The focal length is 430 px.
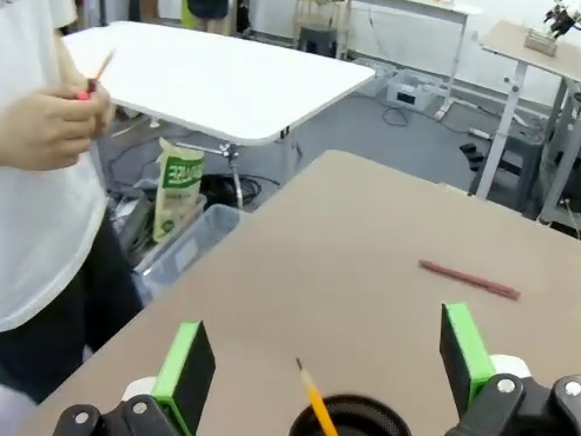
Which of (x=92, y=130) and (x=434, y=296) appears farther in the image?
(x=434, y=296)

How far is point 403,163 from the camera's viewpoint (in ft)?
8.657

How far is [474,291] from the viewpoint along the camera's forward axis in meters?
0.505

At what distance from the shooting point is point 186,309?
1.507 feet

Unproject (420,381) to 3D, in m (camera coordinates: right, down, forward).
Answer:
(0.130, 0.168, 0.402)

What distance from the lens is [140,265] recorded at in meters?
1.524

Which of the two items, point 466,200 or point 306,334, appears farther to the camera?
point 466,200

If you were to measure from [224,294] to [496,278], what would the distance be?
0.353 meters

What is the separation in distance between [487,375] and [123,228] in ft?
5.348

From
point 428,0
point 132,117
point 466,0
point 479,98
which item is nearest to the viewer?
point 428,0

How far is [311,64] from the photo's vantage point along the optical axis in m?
1.157

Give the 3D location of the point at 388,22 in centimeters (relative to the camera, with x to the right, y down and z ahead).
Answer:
(92.3, -187.6, 374.6)

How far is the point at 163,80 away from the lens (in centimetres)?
100.4

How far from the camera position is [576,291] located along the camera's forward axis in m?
0.504

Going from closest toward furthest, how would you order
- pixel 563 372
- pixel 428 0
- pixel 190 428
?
pixel 190 428 → pixel 563 372 → pixel 428 0

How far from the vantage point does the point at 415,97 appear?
3.292m

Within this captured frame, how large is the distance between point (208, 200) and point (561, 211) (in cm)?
188.2

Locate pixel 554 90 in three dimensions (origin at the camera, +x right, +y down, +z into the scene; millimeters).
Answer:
(2437, -1181, 3315)

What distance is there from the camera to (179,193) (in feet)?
5.861

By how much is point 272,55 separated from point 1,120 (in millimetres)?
959

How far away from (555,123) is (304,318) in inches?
106.79

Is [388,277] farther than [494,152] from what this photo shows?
No

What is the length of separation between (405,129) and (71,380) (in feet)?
9.860
